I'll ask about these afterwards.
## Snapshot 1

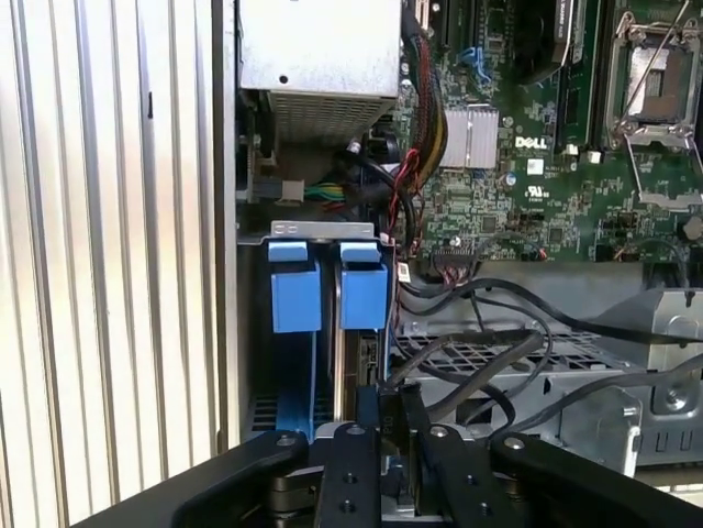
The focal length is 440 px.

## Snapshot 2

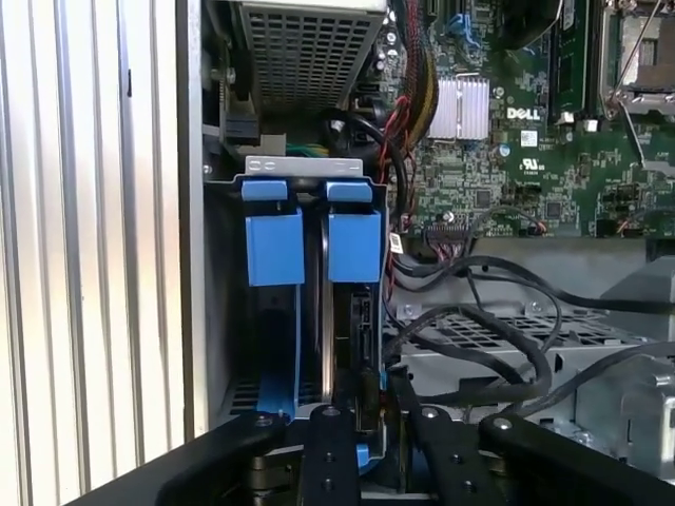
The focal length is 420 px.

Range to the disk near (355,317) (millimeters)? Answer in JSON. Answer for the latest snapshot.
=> {"result_mm": 167}
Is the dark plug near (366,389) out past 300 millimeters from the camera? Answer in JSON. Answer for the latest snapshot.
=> {"result": false}
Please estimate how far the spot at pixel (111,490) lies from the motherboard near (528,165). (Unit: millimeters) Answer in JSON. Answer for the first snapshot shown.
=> {"result_mm": 408}
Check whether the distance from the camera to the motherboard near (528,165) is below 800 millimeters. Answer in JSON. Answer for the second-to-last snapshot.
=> {"result": true}
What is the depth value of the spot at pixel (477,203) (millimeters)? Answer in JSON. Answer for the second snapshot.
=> {"result_mm": 307}
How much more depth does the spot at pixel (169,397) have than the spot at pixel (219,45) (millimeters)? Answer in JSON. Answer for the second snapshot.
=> {"result_mm": 137}
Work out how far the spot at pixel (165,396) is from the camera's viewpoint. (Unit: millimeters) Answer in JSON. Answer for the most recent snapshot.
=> {"result_mm": 298}
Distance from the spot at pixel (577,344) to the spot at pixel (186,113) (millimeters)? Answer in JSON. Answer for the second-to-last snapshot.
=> {"result_mm": 333}
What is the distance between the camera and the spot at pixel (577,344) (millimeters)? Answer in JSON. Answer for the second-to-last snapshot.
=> {"result_mm": 323}
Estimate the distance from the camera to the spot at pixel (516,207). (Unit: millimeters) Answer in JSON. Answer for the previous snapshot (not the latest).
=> {"result_mm": 338}
